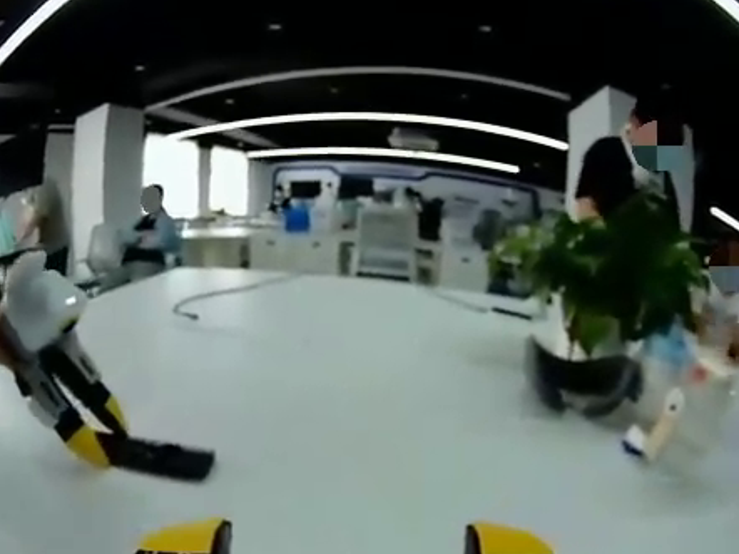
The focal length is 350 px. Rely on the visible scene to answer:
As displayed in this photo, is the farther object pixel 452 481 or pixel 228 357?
pixel 228 357

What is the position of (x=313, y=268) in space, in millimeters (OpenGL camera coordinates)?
(-443, 71, -2805)

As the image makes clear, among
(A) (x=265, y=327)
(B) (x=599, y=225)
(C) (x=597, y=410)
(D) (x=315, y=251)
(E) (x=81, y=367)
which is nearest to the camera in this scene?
(E) (x=81, y=367)

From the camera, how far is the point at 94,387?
0.261m

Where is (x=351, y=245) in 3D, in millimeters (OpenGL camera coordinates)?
(-139, 260, -2871)

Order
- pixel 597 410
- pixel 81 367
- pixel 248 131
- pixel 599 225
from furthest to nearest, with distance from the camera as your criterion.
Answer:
pixel 248 131
pixel 599 225
pixel 597 410
pixel 81 367

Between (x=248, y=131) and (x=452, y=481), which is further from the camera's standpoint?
(x=248, y=131)

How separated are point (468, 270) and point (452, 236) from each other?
70.4 cm

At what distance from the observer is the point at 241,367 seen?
0.473 meters

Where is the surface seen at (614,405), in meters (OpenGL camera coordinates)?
(0.344, -0.154, -0.380)

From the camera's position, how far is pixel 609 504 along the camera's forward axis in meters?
0.235

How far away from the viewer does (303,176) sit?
560.1 centimetres

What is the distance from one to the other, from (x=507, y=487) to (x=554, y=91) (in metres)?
3.949

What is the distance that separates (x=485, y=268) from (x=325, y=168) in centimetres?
373.4

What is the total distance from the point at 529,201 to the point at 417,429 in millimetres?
6033

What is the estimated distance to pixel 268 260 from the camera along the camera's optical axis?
285.3cm

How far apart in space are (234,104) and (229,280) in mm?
4381

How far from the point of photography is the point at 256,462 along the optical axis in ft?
0.921

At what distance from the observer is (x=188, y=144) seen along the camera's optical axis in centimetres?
507.7

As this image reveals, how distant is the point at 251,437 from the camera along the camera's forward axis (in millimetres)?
319

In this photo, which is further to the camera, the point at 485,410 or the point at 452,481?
the point at 485,410

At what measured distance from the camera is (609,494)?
0.817 ft

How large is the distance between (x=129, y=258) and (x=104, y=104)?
7.535 ft
